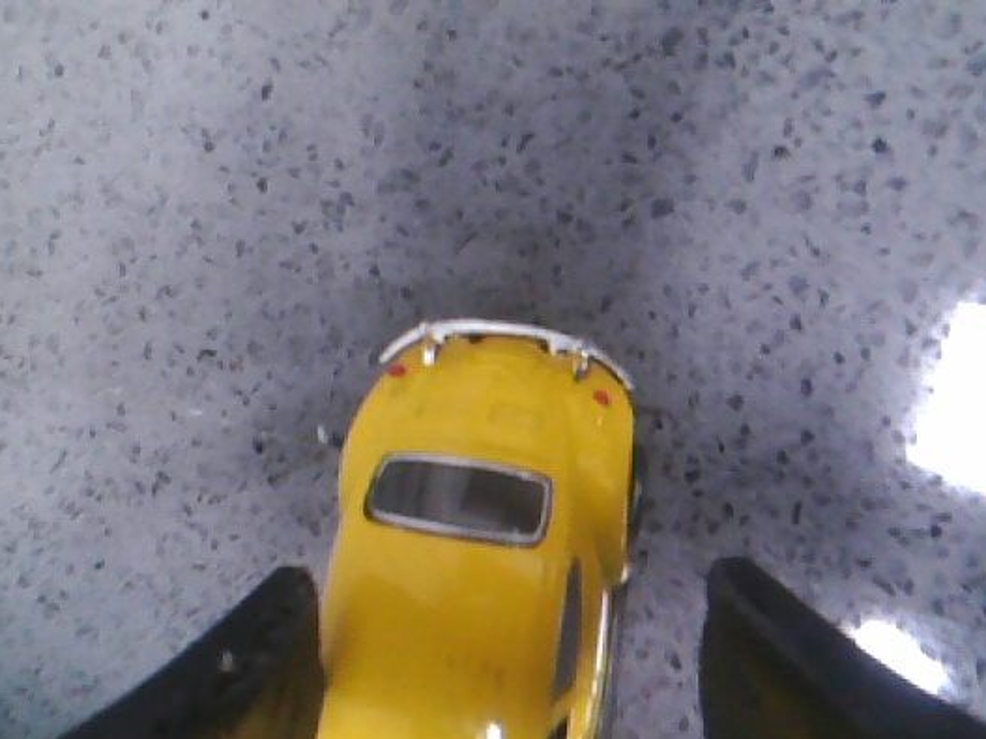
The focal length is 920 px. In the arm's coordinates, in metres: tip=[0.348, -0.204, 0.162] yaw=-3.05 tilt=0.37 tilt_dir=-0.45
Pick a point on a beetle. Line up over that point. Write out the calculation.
Beetle: at (474, 638)
Going straight down, the gripper lands at: (506, 663)
Error right in the image ≈ -0.005 m
Error up in the image ≈ 0.002 m
Image right, in the arm's axes = (cos(yaw), sin(yaw)) = (cos(-3.05), sin(-3.05)) = (-0.996, -0.091)
Image up, in the arm's axes = (-sin(yaw), cos(yaw)) = (0.091, -0.996)
Move = error right × image right + error up × image up = -0.005 × (-0.996, -0.091) + 0.002 × (0.091, -0.996) = (0.005, -0.002) m
Target = tip + move = (0.348, -0.204) + (0.005, -0.002) = (0.353, -0.206) m
Length of the move = √(0.005² + (-0.002)²) = 0.005 m
Lined up before the move (within 0.02 m)? 0.005 < 0.02, so yes
